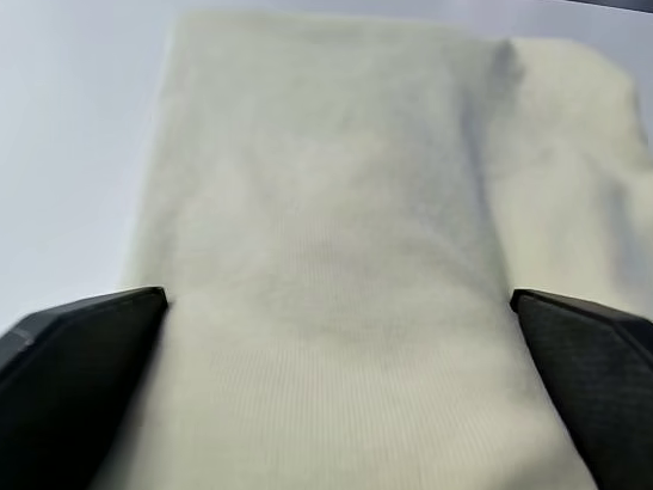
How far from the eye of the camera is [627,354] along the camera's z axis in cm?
5.7

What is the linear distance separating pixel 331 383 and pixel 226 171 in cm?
7.7

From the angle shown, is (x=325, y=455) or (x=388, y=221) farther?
(x=388, y=221)

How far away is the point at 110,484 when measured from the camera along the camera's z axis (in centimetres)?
6.8

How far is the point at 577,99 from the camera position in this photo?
0.531ft

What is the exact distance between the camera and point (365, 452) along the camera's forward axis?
0.215ft

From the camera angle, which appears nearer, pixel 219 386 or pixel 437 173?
pixel 219 386

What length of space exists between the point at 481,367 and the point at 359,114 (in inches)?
3.72

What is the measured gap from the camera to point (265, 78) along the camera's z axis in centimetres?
15.0

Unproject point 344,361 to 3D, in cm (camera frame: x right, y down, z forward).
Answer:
(0.4, 2.6, 7.9)

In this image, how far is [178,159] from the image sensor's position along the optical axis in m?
0.12

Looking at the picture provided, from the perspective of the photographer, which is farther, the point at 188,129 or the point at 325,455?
the point at 188,129

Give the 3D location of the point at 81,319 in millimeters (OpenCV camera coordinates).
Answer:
(-46, 14, 69)

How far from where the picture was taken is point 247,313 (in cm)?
8.9

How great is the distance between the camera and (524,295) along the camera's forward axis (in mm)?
83

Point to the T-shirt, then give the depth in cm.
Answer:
(331, 208), 10.4 cm

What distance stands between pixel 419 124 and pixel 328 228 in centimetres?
6.0
